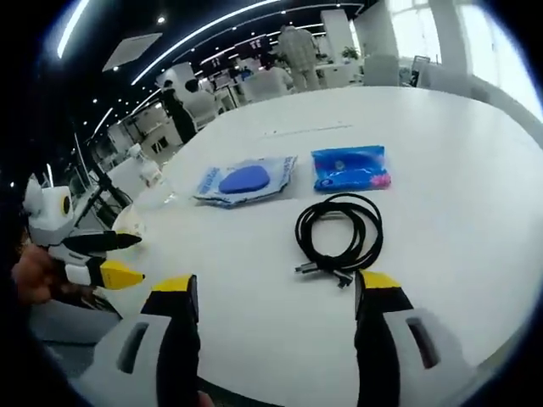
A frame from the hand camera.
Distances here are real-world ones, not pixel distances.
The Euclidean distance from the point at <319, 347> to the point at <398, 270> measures 11.9 centimetres.
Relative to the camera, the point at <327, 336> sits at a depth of 13.3 centimetres.
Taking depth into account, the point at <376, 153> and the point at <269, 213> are 20.4 centimetres apart.
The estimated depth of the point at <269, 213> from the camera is 28.3 centimetres.
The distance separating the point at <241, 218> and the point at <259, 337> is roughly 18.8 centimetres.
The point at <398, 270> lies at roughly 15.6 centimetres from the camera.
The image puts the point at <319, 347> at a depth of 12.7 centimetres.
